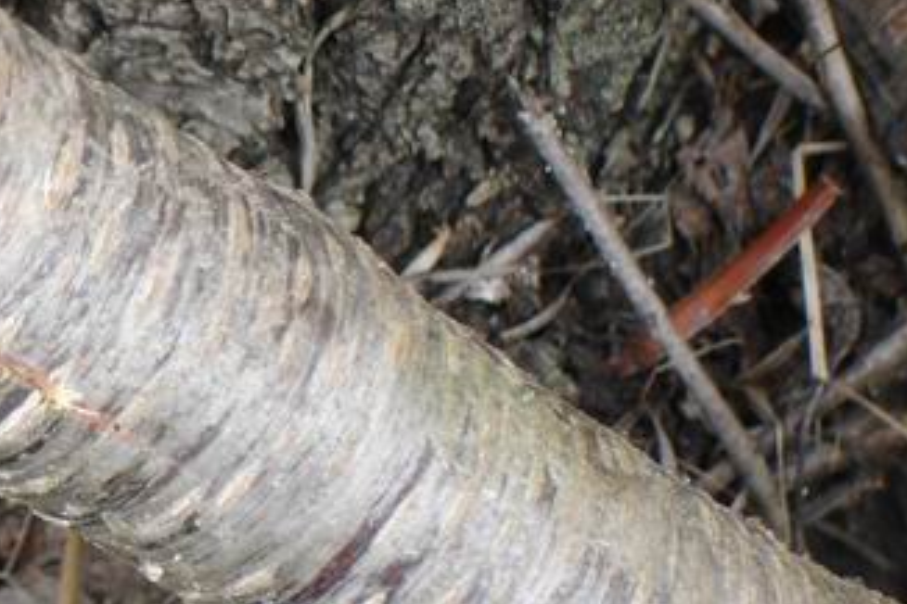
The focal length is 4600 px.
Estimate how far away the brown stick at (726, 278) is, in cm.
47.4
